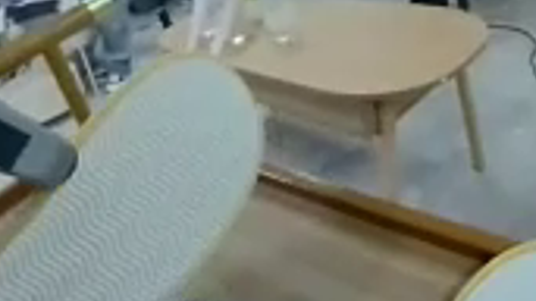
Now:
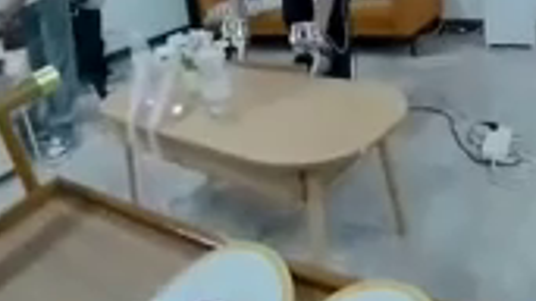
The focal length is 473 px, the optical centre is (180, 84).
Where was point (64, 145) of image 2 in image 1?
[122, 81]
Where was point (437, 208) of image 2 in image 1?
[514, 144]
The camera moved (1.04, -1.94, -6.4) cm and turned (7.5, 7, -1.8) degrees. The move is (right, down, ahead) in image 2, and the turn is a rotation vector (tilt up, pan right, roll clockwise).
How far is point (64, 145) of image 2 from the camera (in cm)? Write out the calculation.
Match in image 1: (122, 81)
Lens distortion: small
Corrected for the turn = (122, 81) rotated by (-7.5, -7, 1.8) degrees = (61, 141)
Parallax in y = 141 - 145 = -4 px, too small to triangulate
Estimated depth ≈ 252.6 cm
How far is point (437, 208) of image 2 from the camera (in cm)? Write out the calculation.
Match in image 1: (514, 144)
Lens distortion: too large to triangulate
Estimated depth ≈ 136.5 cm
